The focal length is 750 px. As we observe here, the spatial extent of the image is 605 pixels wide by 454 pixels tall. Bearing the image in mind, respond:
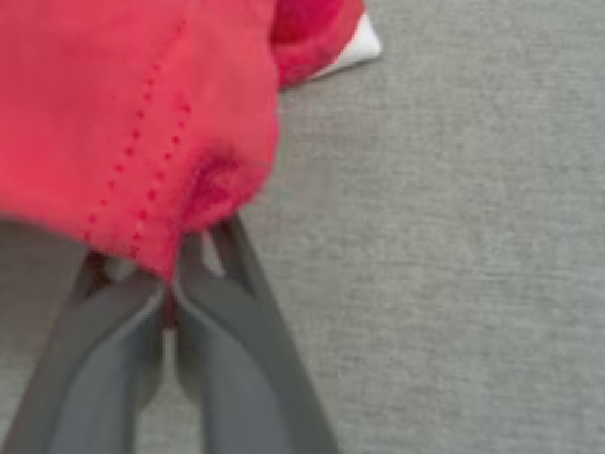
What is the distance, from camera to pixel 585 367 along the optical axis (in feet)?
0.541

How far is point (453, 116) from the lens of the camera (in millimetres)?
210

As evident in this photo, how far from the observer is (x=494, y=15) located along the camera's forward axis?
0.242 m

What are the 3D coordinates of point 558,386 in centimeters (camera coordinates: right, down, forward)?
(4.8, 3.0, 16.3)

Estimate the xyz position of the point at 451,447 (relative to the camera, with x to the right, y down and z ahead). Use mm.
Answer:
(27, 40, 154)

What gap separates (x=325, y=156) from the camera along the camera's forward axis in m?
0.200

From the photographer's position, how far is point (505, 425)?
15.7cm

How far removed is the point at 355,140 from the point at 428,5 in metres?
0.069

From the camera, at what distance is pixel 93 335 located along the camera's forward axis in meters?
0.076

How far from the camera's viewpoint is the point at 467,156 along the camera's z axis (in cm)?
20.1

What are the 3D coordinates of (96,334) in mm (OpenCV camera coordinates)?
(-21, 11, 76)

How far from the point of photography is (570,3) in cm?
24.6

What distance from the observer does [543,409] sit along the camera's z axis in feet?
0.522
